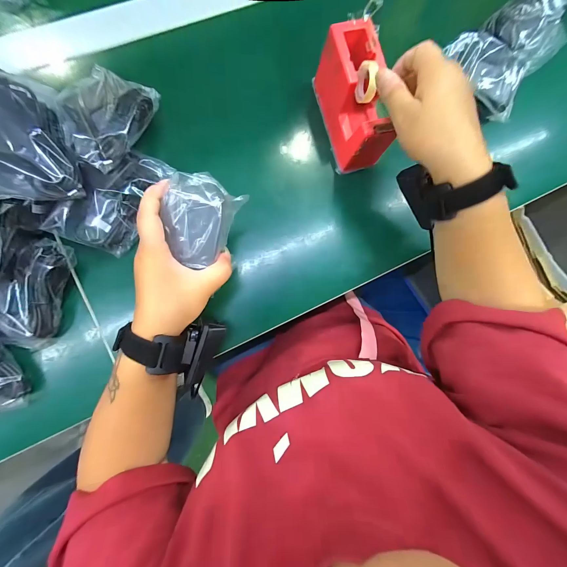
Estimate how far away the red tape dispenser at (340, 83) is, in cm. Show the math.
Endpoints: (339, 22), (366, 168)
True size: about 17.6 cm
Apparent size = sqrt((366 - 339)^2 + (168 - 22)^2) = 148 px
Focal length: about 260 px
Depth = focal length * true size / apparent size = 260 * 17.6 / 148 = 30.9 cm
